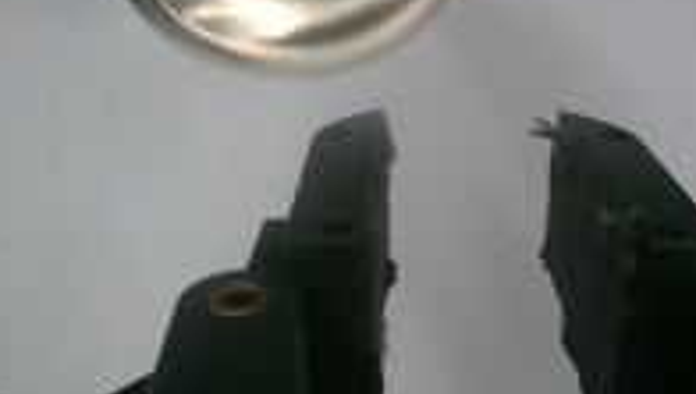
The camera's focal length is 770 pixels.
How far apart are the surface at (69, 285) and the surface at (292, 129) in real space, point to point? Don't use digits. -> nine centimetres
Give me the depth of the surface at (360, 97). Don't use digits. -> thirty centimetres
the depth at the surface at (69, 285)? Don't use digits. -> twenty-seven centimetres
